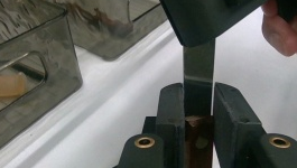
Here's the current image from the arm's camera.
Distance from the knife at (x=198, y=74) to the spot at (x=53, y=82)?
about 15.1cm
How far does the spot at (x=197, y=12) sit from the spot at (x=90, y=96)?
about 15.9cm
Which would the camera see as farther away: the spot at (x=90, y=96) or the knife at (x=198, y=74)?
the spot at (x=90, y=96)
What's the camera depth reading for the spot at (x=197, y=12)?
about 10.3cm
Is the spot at (x=278, y=9) in front of the spot at (x=149, y=38), as seen from the camera? Write 1 for yes and 0 for no.
1
Okay, the spot at (x=53, y=82) versus the spot at (x=95, y=51): which one's closer to the camera?
the spot at (x=53, y=82)
Tell me the distance between the spot at (x=149, y=38) and the spot at (x=116, y=72).
about 7.3cm
